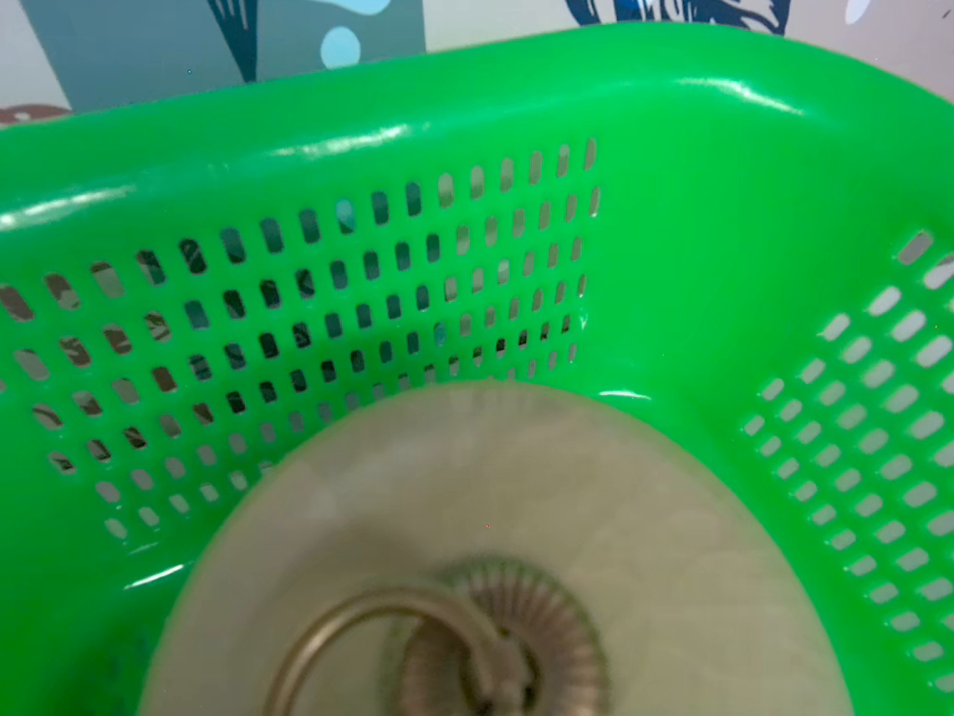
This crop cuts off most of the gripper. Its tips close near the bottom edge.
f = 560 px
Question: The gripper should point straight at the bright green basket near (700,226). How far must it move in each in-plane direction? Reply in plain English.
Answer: Roughly 55 millimetres to the right and 59 millimetres up.

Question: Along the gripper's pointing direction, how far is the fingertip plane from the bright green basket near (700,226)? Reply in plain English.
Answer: Something like 87 millimetres.

